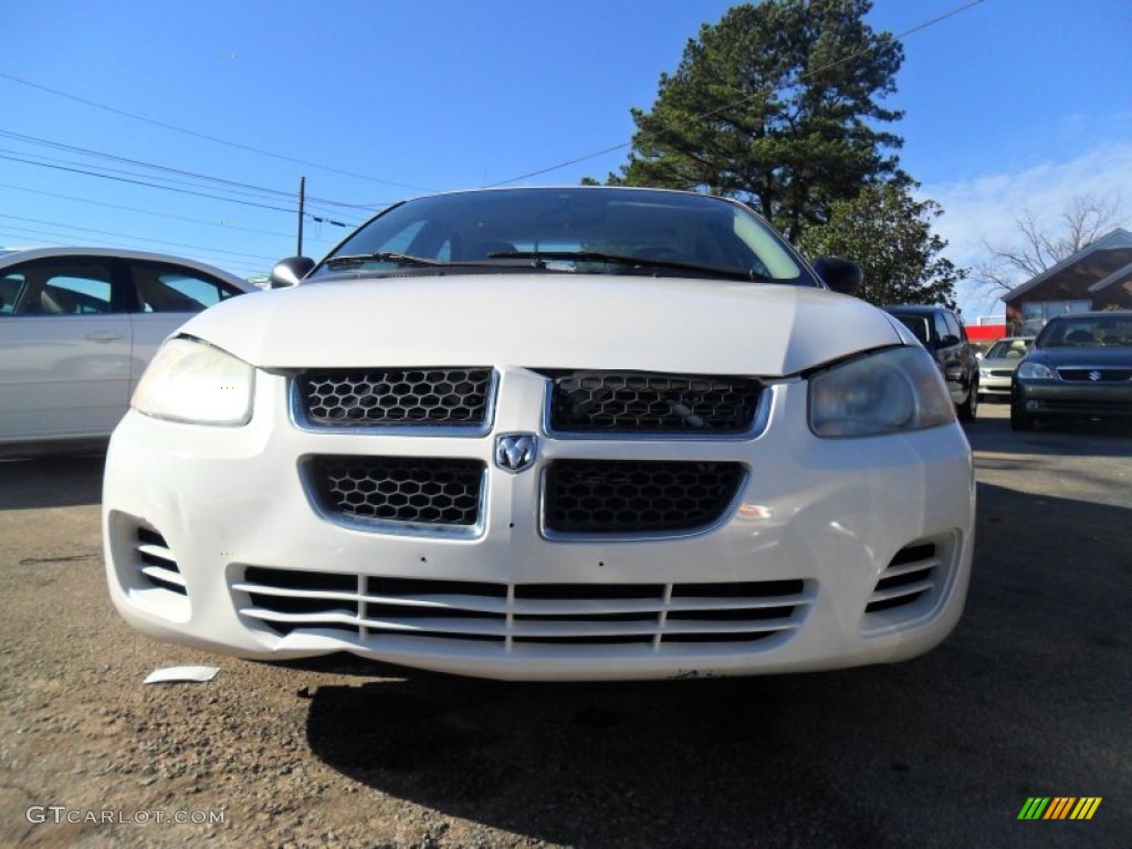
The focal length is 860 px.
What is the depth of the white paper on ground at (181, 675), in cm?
246.1
